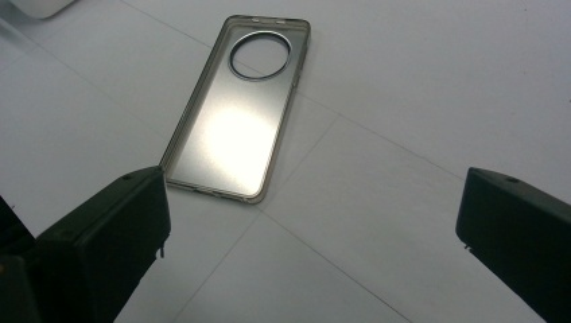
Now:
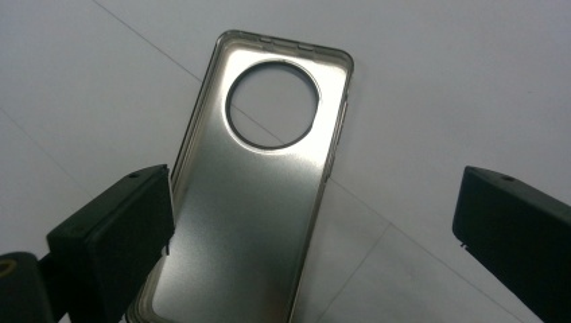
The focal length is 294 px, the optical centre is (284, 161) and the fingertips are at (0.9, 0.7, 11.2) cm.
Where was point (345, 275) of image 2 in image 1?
[309, 147]
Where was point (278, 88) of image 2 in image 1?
[264, 48]
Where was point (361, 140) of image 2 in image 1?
[317, 71]
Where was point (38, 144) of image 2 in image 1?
[101, 90]
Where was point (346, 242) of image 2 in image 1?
[310, 128]
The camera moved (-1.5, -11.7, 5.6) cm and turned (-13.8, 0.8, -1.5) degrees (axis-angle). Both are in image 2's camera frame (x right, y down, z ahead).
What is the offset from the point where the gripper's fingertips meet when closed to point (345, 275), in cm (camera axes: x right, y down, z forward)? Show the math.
In image 1: (309, 147)
Lens distortion: small
With the camera's turn undone = (309, 147) rotated by (13.8, -0.8, 1.5) degrees = (307, 74)
Disparity in y = 74 - 275 = -201 px
Pixels from centre = 74 - 161 = -87 px
Depth = (focal length * move down - pixels from centre * move ahead) / disparity = (294 * (-11.7) - (-87) * 5.6) / (-201) = (-3439.8 - (-487.2)) / (-201) = -2952.6 / (-201) = 14.7 cm
Right of the camera = (x - centre x) * depth / focal length = (345 - 284) * 14.7 / 294 = 3.0 cm
Down from the camera = (y - centre y) * depth / focal length = (275 - 161) * 14.7 / 294 = 5.7 cm
Offset = (right, down, depth) - fingertips = (3.0, 5.7, 14.7) - (0.9, 0.7, 11.2) = (2.1, 5.0, 3.5) cm
Would the fingertips close on that exact spot? no
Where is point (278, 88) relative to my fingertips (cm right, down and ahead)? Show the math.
In image 1: (264, 48)
Lens distortion: small
With the camera's turn undone = (264, 48) rotated by (13.8, -0.8, 1.5) degrees = (261, -44)
Disparity in y = -44 - 88 = -132 px
Pixels from centre = -44 - 161 = -205 px
Depth = (focal length * move down - pixels from centre * move ahead) / disparity = (294 * (-11.7) - (-205) * 5.6) / (-132) = (-3439.8 - (-1148)) / (-132) = -2291.8 / (-132) = 17.4 cm
Right of the camera = (x - centre x) * depth / focal length = (278 - 284) * 17.4 / 294 = -0.4 cm
Down from the camera = (y - centre y) * depth / focal length = (88 - 161) * 17.4 / 294 = -4.3 cm
Offset = (right, down, depth) - fingertips = (-0.4, -4.3, 17.4) - (0.9, 0.7, 11.2) = (-1.3, -5.0, 6.2) cm
Would the fingertips close on that exact spot? no
